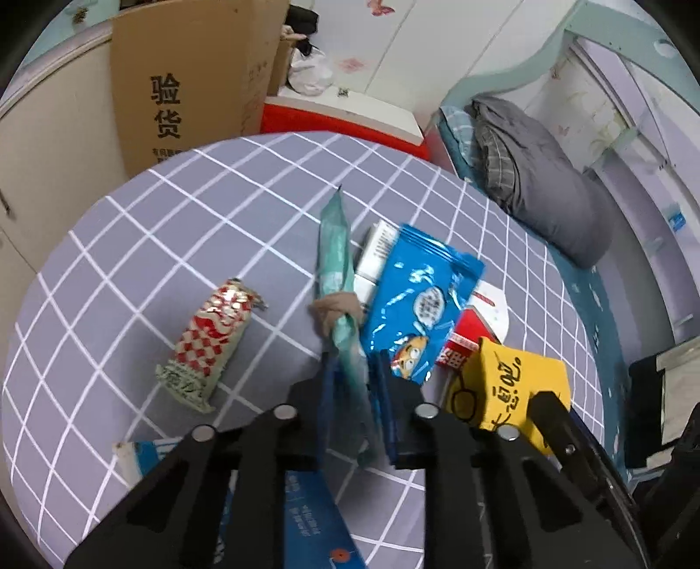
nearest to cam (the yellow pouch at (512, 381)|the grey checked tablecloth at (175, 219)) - The yellow pouch.
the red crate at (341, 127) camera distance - 93.8 cm.
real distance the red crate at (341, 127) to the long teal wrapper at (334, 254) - 102.2 cm.
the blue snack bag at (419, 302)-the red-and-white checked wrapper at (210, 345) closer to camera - The red-and-white checked wrapper.
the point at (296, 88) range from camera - 86.6 cm.
